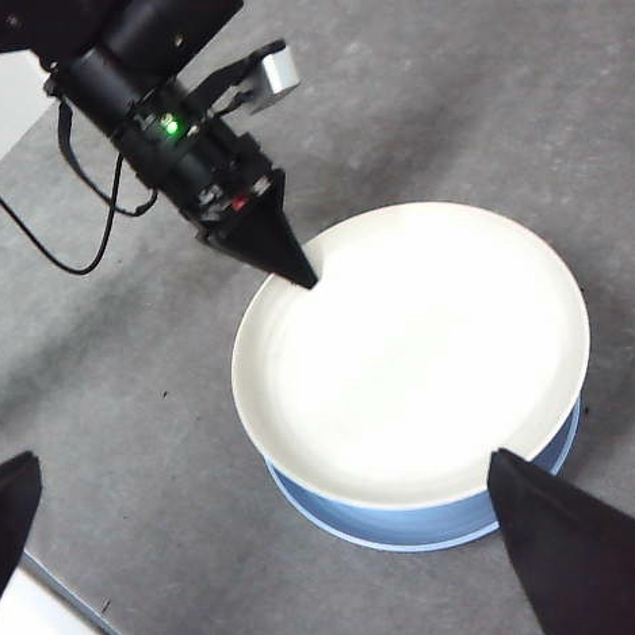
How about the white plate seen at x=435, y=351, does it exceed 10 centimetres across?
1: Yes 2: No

1

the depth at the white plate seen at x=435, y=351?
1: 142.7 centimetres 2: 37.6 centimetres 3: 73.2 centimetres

2

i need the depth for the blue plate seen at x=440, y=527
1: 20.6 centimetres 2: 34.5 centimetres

2

